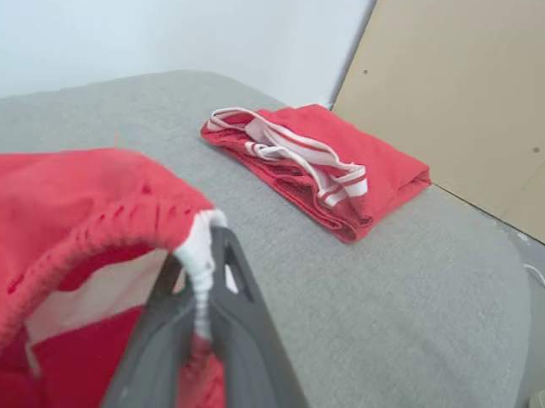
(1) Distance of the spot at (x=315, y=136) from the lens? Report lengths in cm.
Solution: 41.3 centimeters
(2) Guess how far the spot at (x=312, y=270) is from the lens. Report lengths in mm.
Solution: 297 millimeters
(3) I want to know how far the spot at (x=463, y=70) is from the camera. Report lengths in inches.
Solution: 44.9 inches
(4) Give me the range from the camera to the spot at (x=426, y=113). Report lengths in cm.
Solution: 122.0 centimeters
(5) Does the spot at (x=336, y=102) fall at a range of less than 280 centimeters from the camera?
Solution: yes
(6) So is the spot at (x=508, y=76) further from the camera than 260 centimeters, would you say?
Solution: no
